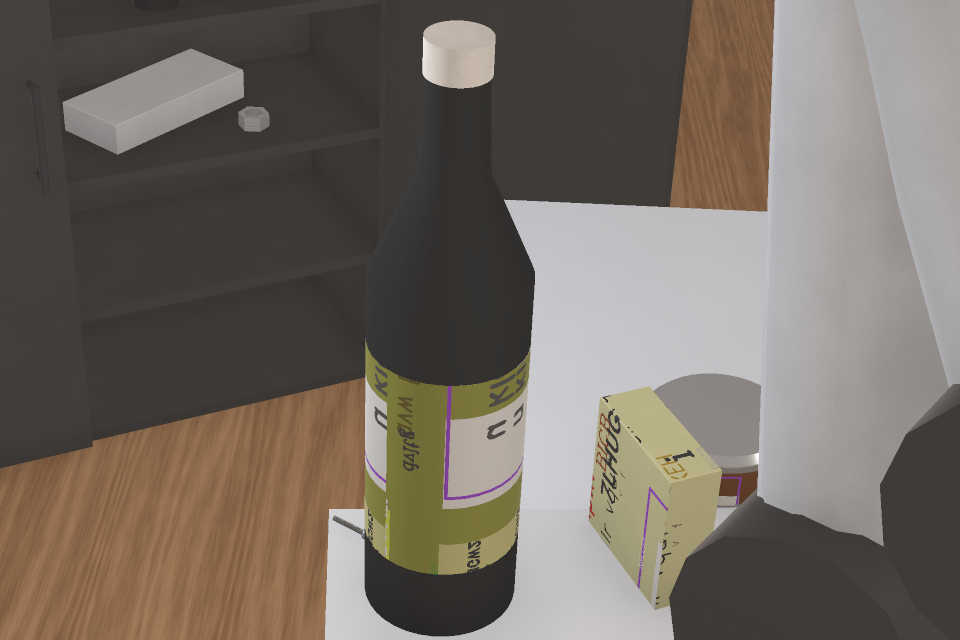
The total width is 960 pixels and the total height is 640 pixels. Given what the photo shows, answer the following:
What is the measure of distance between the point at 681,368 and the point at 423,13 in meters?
1.038

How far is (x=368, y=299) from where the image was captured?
0.792 m

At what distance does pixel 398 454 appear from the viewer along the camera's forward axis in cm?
81.4

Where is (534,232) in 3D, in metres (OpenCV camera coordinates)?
(0.037, -0.059, 1.201)

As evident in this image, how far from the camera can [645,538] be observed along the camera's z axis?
88.2 centimetres

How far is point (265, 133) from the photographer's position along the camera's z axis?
210.8cm

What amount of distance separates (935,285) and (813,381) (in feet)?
0.229

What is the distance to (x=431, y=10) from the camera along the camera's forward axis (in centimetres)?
201.1

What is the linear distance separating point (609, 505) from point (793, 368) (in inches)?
13.13

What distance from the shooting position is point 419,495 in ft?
2.692

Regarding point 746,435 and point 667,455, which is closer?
point 667,455

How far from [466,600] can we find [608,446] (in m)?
0.111

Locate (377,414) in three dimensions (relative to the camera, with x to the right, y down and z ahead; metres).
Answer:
(-0.047, 0.043, 0.814)

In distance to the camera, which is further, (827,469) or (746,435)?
(746,435)

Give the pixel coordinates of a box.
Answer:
(650, 490)

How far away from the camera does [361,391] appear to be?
7.535ft

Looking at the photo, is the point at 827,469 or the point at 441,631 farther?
the point at 441,631

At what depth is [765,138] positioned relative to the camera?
294.7 centimetres
